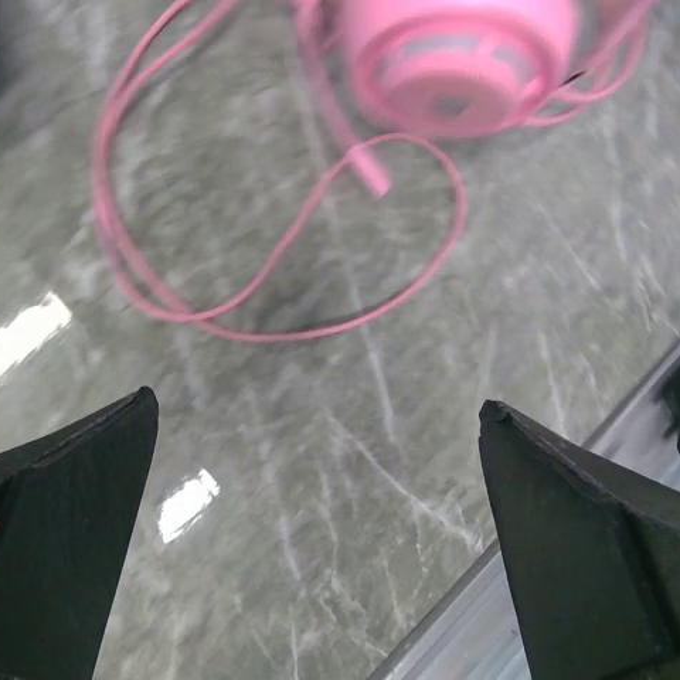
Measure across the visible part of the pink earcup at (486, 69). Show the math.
Physical size ≈ 9.2 cm
Edges: (347, 69), (567, 69)
Size in the image = 567 - 347 = 220 px
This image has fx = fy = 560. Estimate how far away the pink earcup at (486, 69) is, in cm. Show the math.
Depth = focal length × physical size / size in the image = 560 × 9.2 / 220 = 23.4 cm
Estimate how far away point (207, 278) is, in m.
0.306
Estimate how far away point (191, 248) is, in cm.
30.3
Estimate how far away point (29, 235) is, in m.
0.275
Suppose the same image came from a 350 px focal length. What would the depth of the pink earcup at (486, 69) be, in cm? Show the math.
Depth = focal length × physical size / size in the image = 350 × 9.2 / 220 = 14.6 cm
